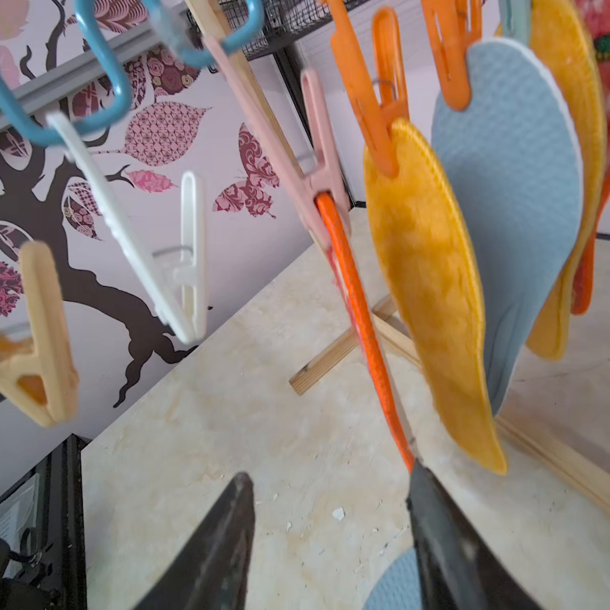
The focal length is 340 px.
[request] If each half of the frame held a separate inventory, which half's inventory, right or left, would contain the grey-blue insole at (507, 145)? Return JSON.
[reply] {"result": "right"}
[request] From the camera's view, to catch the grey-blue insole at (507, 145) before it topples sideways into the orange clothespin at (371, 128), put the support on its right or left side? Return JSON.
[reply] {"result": "left"}
